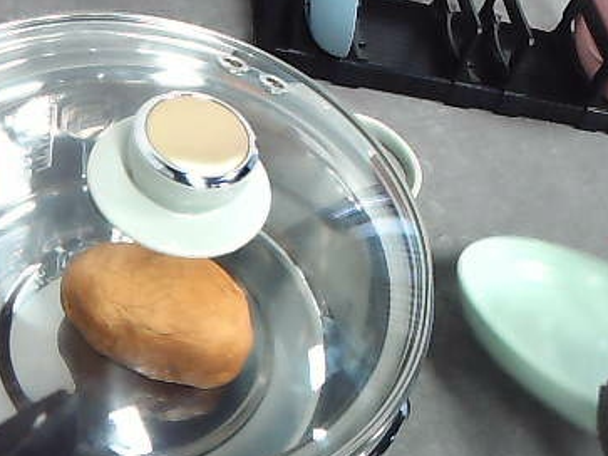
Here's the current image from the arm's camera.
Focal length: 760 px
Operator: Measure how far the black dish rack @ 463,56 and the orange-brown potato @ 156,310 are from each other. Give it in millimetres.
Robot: 420
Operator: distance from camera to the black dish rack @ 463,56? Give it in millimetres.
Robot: 660
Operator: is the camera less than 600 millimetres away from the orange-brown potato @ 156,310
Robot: Yes
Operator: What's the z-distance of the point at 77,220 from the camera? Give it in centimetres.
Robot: 42.2
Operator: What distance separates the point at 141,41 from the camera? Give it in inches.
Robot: 14.7
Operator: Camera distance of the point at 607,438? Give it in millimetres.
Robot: 120
